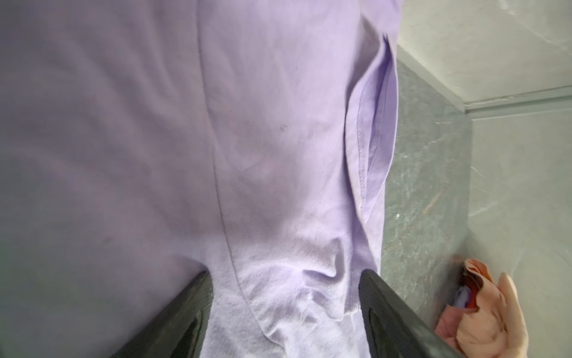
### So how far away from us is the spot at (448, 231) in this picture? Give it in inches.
About 14.4 inches

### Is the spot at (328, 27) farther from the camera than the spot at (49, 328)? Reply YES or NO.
YES

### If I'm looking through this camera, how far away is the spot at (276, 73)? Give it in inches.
About 4.2 inches

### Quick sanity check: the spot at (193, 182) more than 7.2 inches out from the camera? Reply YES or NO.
NO

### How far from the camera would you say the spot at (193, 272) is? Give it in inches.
About 3.7 inches

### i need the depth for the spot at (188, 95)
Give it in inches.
About 3.5 inches

